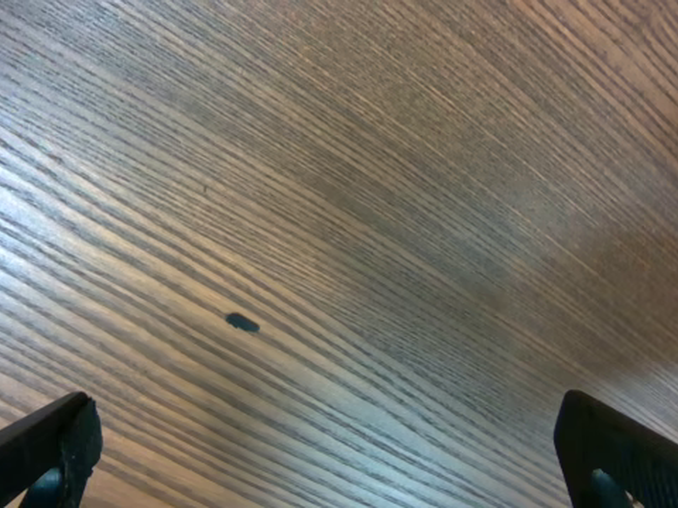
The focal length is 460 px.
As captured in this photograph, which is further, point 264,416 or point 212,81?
point 264,416

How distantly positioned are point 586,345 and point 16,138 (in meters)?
0.223

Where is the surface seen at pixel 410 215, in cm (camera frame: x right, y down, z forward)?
(2.5, -1.4, 16.2)

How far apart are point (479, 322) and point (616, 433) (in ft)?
0.350

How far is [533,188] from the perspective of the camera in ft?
0.541

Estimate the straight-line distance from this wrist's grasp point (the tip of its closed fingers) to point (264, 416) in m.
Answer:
0.101

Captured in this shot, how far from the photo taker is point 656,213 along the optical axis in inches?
6.91

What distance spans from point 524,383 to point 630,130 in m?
0.107

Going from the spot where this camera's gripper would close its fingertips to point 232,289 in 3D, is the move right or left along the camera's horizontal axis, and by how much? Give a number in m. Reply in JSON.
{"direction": "left", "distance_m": 0.035}

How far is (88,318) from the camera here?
16.0cm

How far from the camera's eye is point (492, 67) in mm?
148

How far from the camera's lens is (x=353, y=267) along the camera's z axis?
16.7 centimetres

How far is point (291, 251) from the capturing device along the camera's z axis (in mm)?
161

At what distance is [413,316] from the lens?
178 millimetres

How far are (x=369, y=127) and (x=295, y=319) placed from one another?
7.4 centimetres

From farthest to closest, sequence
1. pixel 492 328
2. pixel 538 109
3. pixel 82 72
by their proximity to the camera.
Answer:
1. pixel 492 328
2. pixel 538 109
3. pixel 82 72

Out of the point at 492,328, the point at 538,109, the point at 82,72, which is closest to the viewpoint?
the point at 82,72

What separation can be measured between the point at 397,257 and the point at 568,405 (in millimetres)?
84

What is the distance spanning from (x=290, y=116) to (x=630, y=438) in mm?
119

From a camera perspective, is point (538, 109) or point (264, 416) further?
point (264, 416)

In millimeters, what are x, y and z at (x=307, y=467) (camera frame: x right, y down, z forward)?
(-14, 94, 199)

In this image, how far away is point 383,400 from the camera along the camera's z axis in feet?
0.626

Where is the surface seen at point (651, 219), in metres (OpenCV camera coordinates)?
(0.119, -0.013, 0.176)

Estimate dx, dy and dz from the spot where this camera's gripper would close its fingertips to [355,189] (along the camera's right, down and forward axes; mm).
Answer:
(9, -56, 61)

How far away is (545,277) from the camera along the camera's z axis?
179 mm

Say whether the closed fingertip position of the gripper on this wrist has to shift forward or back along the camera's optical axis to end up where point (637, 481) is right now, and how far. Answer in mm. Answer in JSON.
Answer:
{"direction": "back", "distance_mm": 23}

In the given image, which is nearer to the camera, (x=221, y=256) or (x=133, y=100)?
(x=133, y=100)
